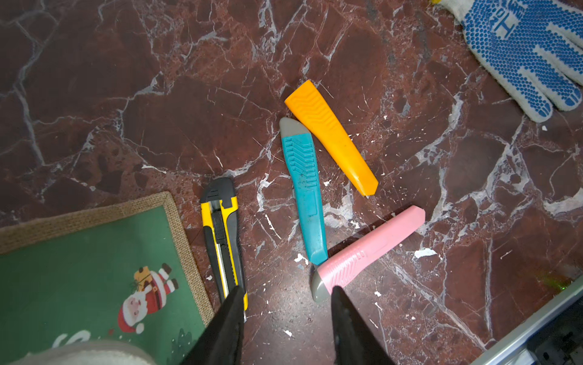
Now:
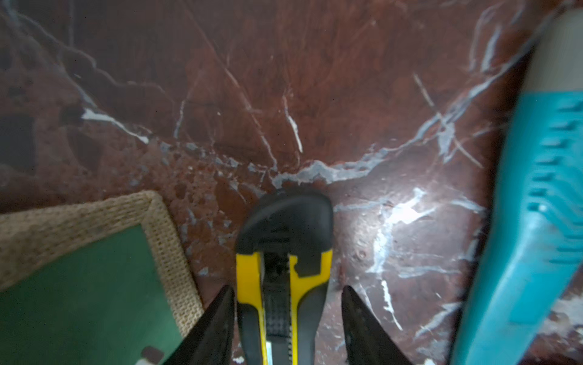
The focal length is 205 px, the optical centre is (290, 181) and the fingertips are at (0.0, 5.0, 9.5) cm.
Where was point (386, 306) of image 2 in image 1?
[270, 227]
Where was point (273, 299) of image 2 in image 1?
[217, 223]
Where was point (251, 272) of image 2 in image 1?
[207, 211]
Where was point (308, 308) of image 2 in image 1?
[230, 222]
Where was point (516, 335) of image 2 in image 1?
[314, 221]
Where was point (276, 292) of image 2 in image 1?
[217, 219]
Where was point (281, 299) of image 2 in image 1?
[220, 222]
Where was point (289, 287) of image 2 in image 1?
[221, 214]
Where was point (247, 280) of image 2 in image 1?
[205, 215]
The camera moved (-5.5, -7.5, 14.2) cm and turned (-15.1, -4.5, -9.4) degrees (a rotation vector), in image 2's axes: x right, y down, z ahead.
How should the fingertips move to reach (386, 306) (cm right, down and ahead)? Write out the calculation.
In image 1: (270, 227)
Lens distortion: small
With the camera's turn undone = (270, 227) rotated by (15.1, 4.5, 9.4) degrees = (284, 170)
Disparity in y = 170 - 306 = -136 px
Pixels from centre = 170 - 181 = -11 px
Depth = (focal length * move down - pixels from centre * move ahead) / disparity = (205 * (-7.5) - (-11) * 14.2) / (-136) = (-1537.5 - (-156.2)) / (-136) = -1381.3 / (-136) = 10.2 cm
Right of the camera ~ 4.8 cm
Down from the camera ~ 5.9 cm
From the fingertips = (right, down, depth) - fingertips = (4.8, 5.9, 10.2) - (0.0, 5.0, 9.5) = (4.8, 0.9, 0.7) cm
Is that point where the fingertips would close? maybe
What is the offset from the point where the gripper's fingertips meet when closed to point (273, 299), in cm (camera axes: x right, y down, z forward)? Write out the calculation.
In image 1: (217, 223)
Lens distortion: small
With the camera's turn undone = (217, 223) rotated by (15.1, 4.5, 9.4) degrees = (234, 158)
Disparity in y = 158 - 299 = -141 px
Pixels from centre = 158 - 181 = -23 px
Depth = (focal length * move down - pixels from centre * move ahead) / disparity = (205 * (-7.5) - (-23) * 14.2) / (-141) = (-1537.5 - (-326.6)) / (-141) = -1210.9 / (-141) = 8.6 cm
Right of the camera ~ -0.7 cm
Down from the camera ~ 4.6 cm
From the fingertips = (right, down, depth) - fingertips = (-0.7, 4.6, 8.6) - (0.0, 5.0, 9.5) = (-0.7, -0.4, -0.9) cm
Is that point where the fingertips would close? yes
